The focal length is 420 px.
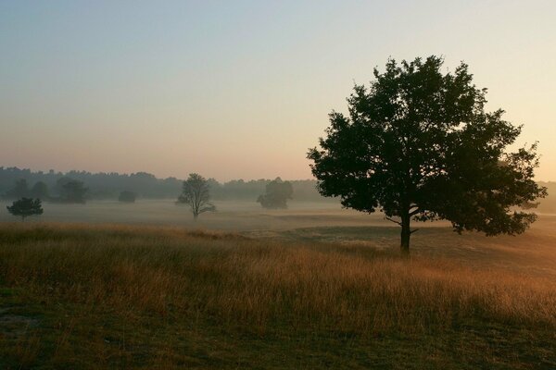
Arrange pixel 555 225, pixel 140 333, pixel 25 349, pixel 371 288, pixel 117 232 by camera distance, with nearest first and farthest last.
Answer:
pixel 25 349 → pixel 140 333 → pixel 371 288 → pixel 117 232 → pixel 555 225

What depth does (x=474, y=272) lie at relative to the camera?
697 inches

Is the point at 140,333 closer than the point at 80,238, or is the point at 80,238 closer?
the point at 140,333

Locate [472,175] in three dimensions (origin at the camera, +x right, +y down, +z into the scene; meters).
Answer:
(9.28, -0.47, 19.91)

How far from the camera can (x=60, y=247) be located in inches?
551

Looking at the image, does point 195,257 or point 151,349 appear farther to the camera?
point 195,257

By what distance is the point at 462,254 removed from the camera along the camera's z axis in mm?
31125

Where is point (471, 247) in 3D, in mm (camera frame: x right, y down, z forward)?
(16137, 5224, 34781)

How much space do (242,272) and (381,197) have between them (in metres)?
11.6

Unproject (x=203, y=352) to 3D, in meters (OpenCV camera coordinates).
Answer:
(-1.14, 2.57, 6.36)

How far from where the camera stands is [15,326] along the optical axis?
6.91 m

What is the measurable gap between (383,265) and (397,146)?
7.26 metres

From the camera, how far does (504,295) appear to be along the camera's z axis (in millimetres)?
10305

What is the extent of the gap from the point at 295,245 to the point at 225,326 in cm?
1586

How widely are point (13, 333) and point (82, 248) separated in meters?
8.10

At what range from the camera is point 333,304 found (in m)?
9.52

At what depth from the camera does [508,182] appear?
66.6ft

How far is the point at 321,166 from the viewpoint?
22.6m

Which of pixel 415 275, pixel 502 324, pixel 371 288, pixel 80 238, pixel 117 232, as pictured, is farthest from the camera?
pixel 117 232

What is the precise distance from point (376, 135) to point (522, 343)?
48.0 feet

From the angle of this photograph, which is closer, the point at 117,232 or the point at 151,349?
the point at 151,349

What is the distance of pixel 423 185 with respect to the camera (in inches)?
830

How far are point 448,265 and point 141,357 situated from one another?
17108mm
